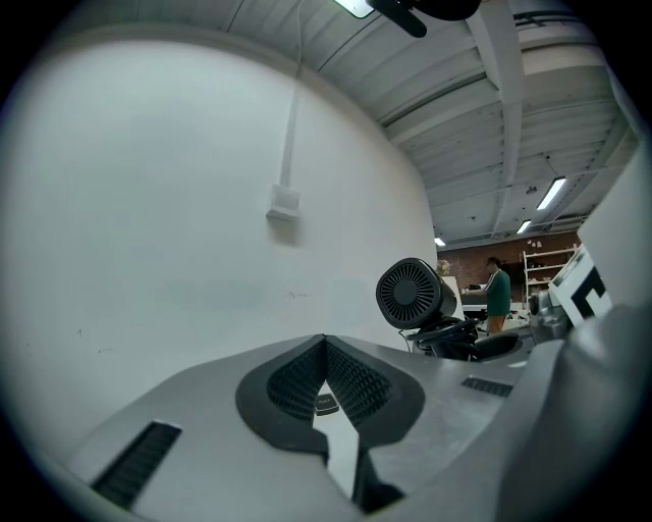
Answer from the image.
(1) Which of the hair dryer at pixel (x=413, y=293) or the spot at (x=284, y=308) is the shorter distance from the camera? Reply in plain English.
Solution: Comparing how far the hair dryer at pixel (x=413, y=293) and the spot at (x=284, y=308) are from the camera, the nearer is the hair dryer at pixel (x=413, y=293).
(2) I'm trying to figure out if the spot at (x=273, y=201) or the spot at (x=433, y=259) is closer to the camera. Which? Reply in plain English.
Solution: In this photo, of the spot at (x=273, y=201) and the spot at (x=433, y=259), the one closer to the camera is the spot at (x=273, y=201).
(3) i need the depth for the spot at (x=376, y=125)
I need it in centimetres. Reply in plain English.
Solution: The distance from the camera to the spot at (x=376, y=125) is 106.0 cm.
